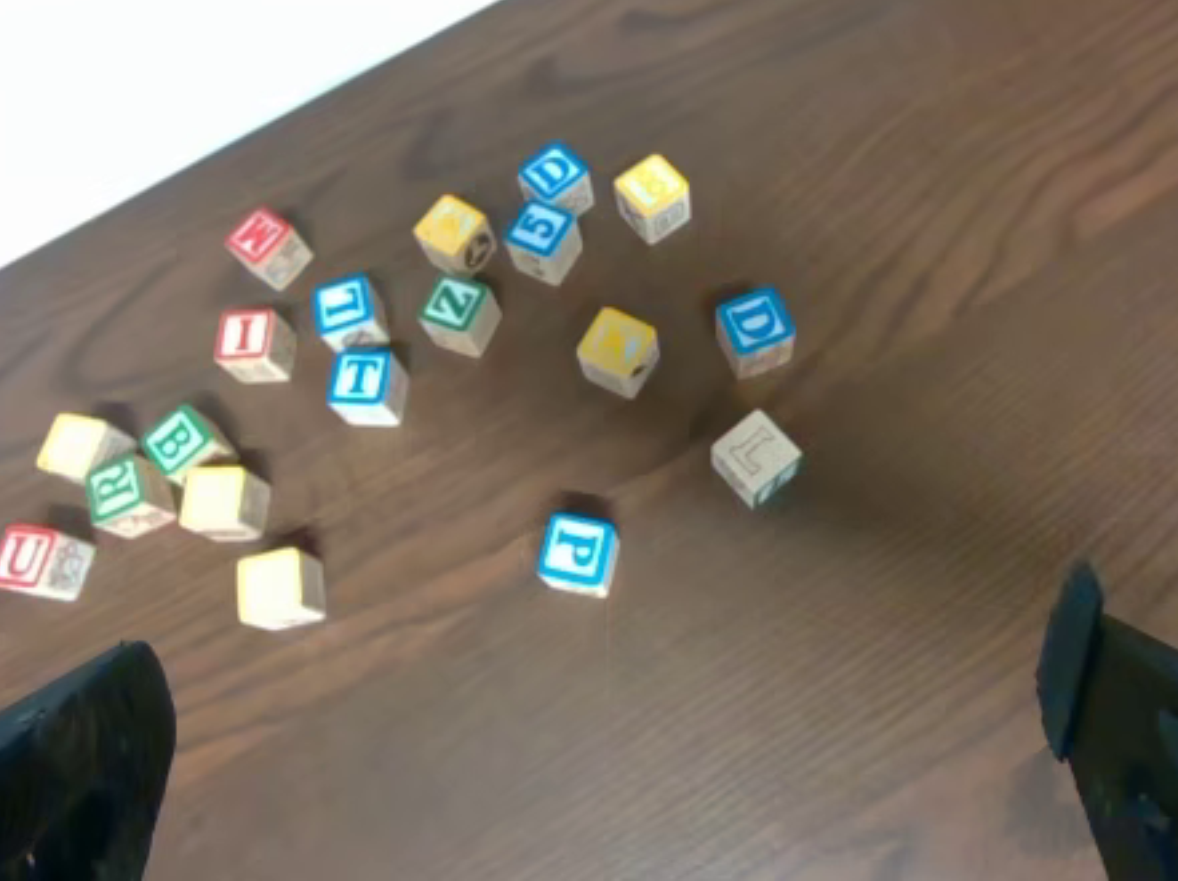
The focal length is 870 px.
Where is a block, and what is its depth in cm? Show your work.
Pixel: (279, 577)
Opposite edges: (239, 588), (324, 588)
Size in pixels = 324 - 239 = 85 px
Physical size ≈ 3.9 cm
Distance = focal length · physical size / size in pixels = 870 · 3.9 / 85 = 39.9 cm
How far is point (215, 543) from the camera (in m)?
0.450
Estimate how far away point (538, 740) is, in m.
0.392
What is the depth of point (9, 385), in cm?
50.6
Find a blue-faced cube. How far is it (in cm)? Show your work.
Pixel: (583, 545)
Opposite edges: (571, 592), (586, 518)
Size in pixels = √((586 - 571)² + (592 - 518)²) = 76 px
Physical size ≈ 3.3 cm
Distance = focal length · physical size / size in pixels = 870 · 3.3 / 76 = 37.8 cm
